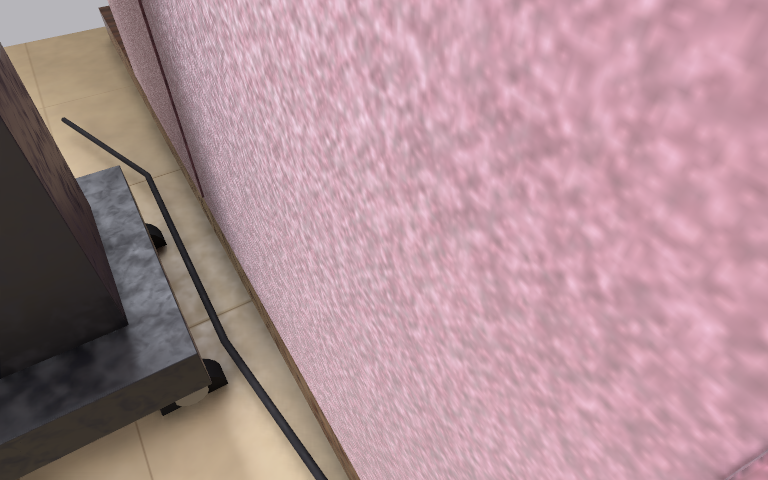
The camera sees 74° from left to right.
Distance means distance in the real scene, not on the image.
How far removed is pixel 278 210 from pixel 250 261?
354mm

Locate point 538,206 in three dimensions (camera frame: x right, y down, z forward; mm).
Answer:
(52, -11, 169)

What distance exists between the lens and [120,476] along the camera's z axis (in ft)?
2.895

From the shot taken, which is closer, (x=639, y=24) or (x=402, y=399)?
(x=639, y=24)

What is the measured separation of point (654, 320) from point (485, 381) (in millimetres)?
121

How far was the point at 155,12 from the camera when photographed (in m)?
0.713

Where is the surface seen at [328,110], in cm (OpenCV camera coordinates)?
(-3.2, -7.6, 29.7)

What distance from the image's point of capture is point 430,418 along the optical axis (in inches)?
13.71

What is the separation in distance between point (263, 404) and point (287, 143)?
719mm

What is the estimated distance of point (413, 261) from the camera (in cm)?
27.3

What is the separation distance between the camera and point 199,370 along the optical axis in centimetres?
83.2

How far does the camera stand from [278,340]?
3.286ft

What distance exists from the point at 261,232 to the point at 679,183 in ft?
1.874

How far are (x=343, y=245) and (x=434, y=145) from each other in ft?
0.566

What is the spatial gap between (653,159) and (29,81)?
2198mm

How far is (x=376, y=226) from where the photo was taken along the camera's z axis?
0.300m

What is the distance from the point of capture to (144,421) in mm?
951

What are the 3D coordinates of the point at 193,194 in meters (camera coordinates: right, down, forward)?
(-0.524, -0.125, 1.393)

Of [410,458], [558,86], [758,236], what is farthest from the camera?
[410,458]

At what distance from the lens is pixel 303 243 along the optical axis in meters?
0.474

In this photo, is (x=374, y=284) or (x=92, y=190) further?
(x=92, y=190)

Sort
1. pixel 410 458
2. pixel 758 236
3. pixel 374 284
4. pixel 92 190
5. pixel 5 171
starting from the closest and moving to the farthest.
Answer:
pixel 758 236 < pixel 374 284 < pixel 410 458 < pixel 5 171 < pixel 92 190

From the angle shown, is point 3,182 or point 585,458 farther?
point 3,182
